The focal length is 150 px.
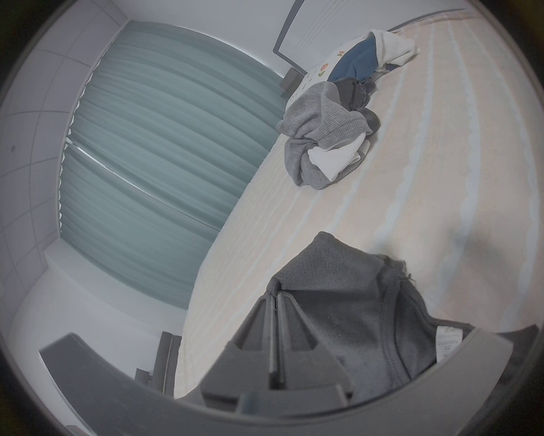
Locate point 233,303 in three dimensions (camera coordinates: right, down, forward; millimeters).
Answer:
(-110, 243, 377)

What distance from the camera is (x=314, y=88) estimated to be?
26.4 cm

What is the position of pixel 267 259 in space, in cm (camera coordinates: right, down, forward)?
(-0.8, 9.5, 32.8)

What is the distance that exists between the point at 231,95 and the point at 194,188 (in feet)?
3.211

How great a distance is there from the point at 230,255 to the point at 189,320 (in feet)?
1.971

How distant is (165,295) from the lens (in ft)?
5.658

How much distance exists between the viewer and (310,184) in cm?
29.3

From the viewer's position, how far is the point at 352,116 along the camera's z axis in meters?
0.177

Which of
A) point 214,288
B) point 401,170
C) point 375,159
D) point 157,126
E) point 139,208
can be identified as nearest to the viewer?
point 401,170

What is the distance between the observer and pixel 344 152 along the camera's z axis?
208mm

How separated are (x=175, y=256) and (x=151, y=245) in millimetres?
319

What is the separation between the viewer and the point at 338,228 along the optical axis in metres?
0.199

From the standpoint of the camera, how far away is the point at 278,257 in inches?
11.66

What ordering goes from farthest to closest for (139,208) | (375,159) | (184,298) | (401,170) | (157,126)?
(184,298), (139,208), (157,126), (375,159), (401,170)

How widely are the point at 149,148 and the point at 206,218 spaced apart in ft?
3.072

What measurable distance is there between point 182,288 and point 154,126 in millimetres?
2004

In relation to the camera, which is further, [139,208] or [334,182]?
[139,208]

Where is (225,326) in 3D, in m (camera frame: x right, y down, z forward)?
(-0.129, 0.302, 0.346)

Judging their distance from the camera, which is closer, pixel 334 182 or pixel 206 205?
pixel 334 182

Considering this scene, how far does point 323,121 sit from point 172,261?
200.6 cm

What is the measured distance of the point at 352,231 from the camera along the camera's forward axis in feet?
0.581

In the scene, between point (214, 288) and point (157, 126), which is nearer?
point (214, 288)

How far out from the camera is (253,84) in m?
1.144
